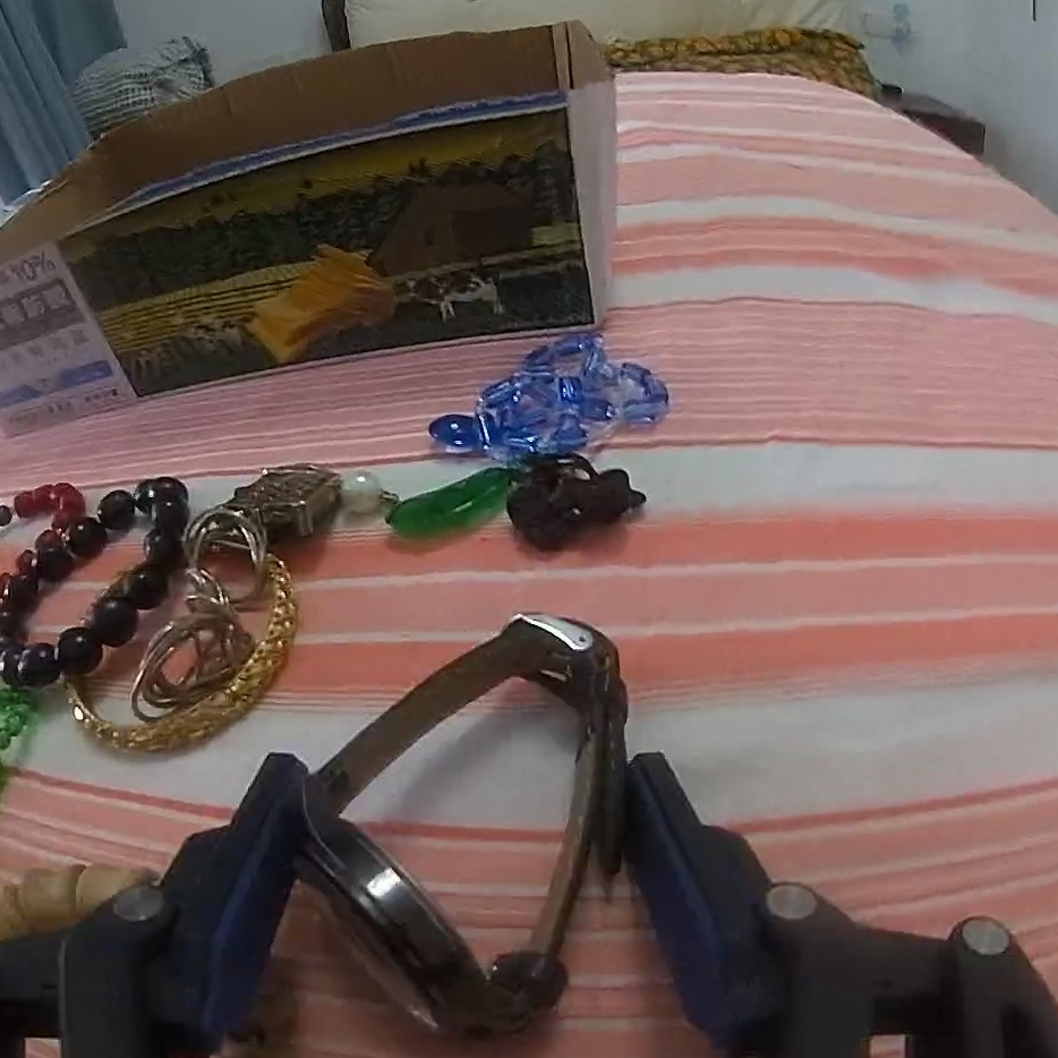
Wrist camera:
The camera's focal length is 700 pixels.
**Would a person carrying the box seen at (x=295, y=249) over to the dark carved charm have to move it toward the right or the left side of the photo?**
right

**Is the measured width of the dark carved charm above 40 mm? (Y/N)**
N

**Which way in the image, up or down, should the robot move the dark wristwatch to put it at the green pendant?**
up

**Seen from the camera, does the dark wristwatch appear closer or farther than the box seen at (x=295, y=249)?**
closer

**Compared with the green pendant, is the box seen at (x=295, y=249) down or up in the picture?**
up

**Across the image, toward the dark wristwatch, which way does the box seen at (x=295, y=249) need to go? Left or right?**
right

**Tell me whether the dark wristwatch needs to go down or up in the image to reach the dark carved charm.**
up

